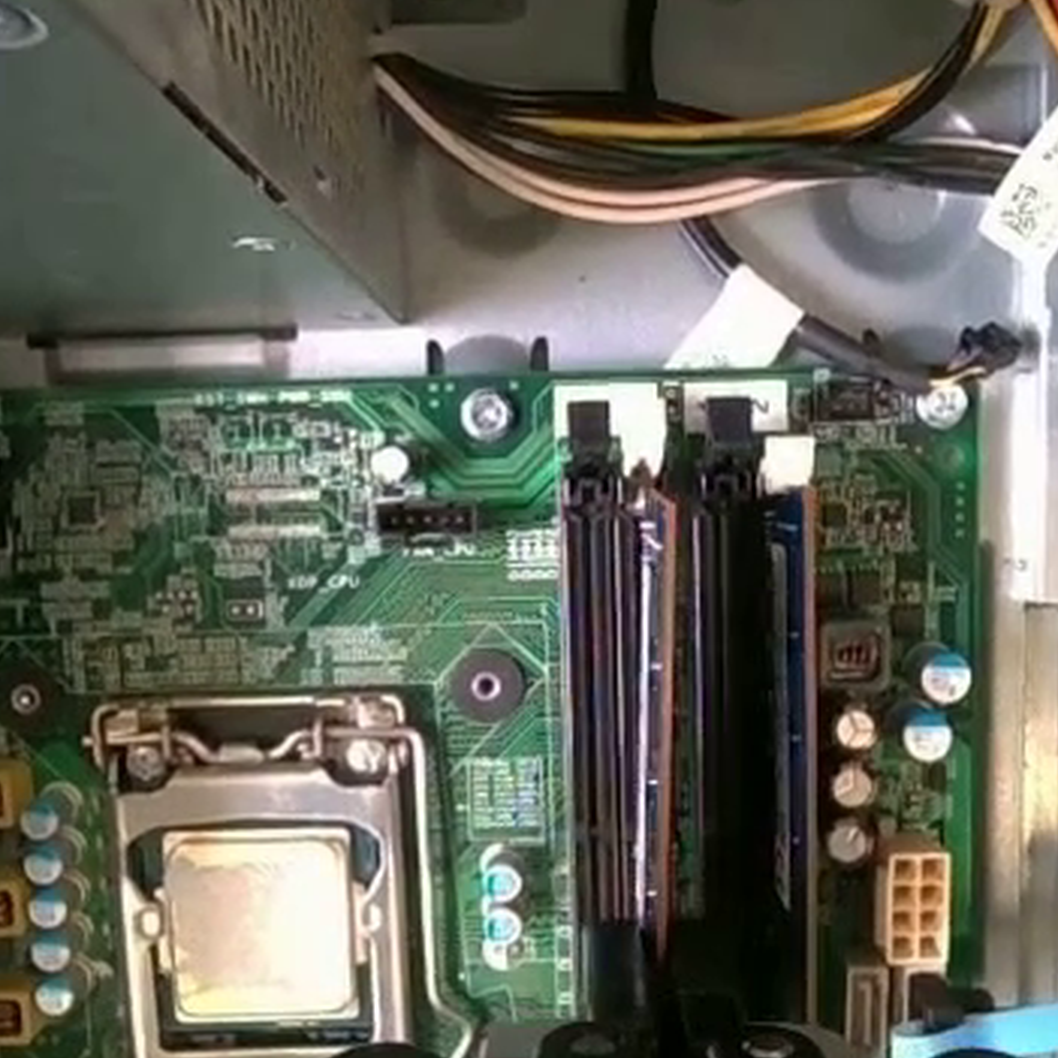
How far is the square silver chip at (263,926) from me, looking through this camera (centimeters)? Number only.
19.3
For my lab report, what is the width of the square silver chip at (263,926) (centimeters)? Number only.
3.0
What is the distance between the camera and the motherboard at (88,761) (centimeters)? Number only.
19.3
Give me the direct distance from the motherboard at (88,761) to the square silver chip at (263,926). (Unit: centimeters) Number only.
3.9
